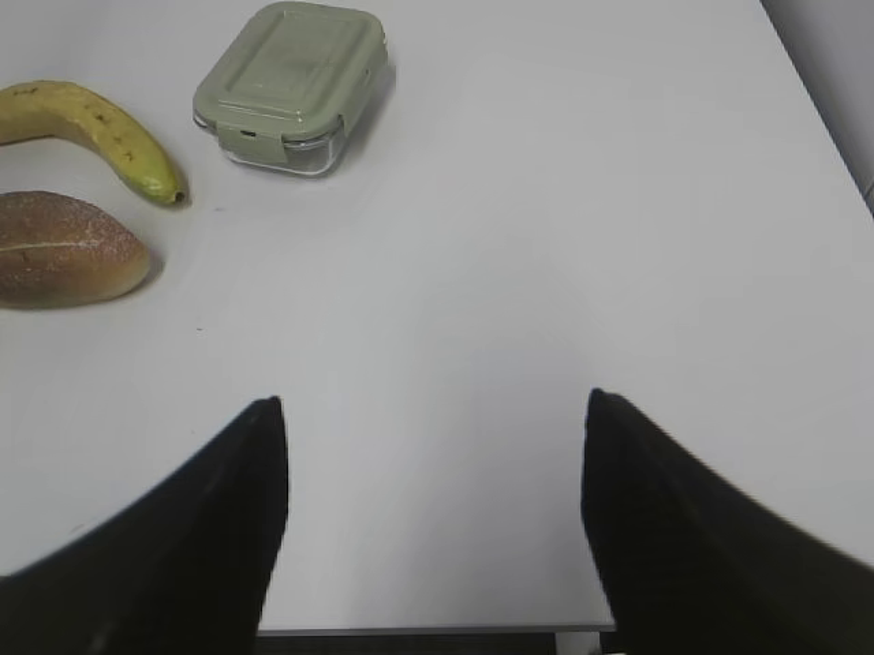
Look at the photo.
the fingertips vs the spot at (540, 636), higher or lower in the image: higher
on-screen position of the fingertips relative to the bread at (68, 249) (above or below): below
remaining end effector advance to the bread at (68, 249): 26 cm
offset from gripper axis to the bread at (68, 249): 20 cm left, 6 cm down
